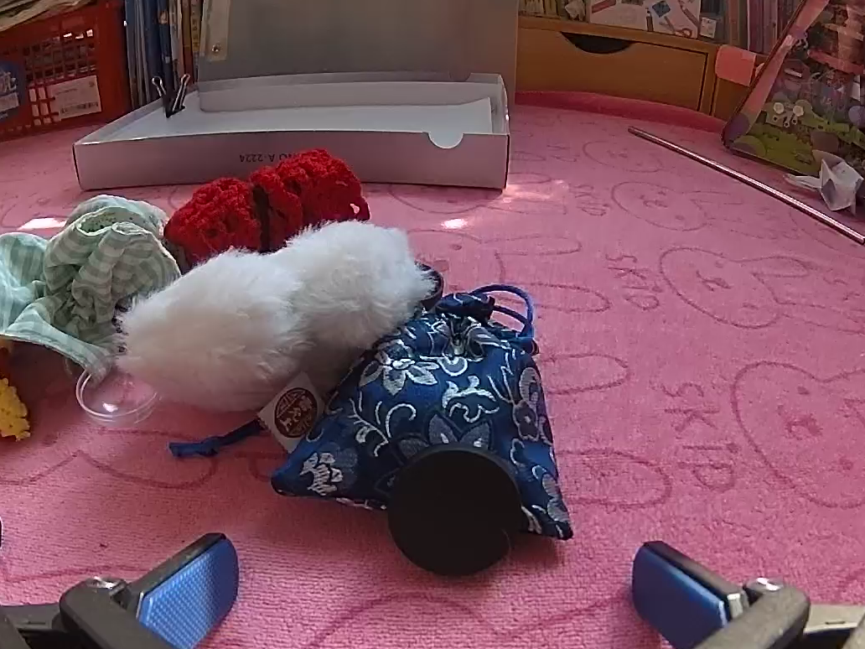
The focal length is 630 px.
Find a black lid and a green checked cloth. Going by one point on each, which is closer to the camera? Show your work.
Black lid: at (454, 512), depth ≈ 15.0 cm
Green checked cloth: at (59, 293), depth ≈ 20.1 cm
Compare the depths: 15.0 < 20.1
Closer to the camera: black lid
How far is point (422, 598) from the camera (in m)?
0.151
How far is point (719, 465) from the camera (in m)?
0.188
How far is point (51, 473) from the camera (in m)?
0.176
